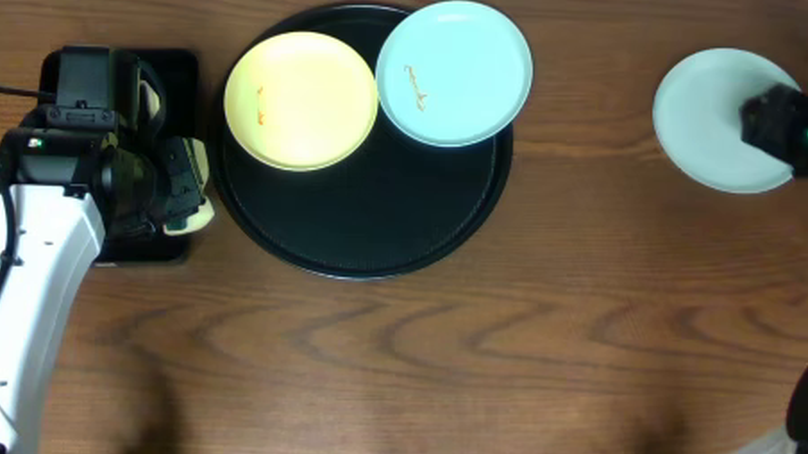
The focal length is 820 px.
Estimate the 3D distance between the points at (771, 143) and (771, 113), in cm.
3.0
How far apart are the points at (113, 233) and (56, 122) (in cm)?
14.9
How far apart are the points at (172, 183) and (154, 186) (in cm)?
3.8
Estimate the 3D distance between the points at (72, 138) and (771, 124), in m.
0.645
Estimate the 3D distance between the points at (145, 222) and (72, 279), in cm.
20.1
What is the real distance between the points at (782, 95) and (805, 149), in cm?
5.9
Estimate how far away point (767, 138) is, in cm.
79.3
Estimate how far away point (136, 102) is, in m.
0.637
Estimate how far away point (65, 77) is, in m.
0.598
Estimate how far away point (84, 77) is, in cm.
59.7
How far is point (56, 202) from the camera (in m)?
0.509
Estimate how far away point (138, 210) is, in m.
0.667
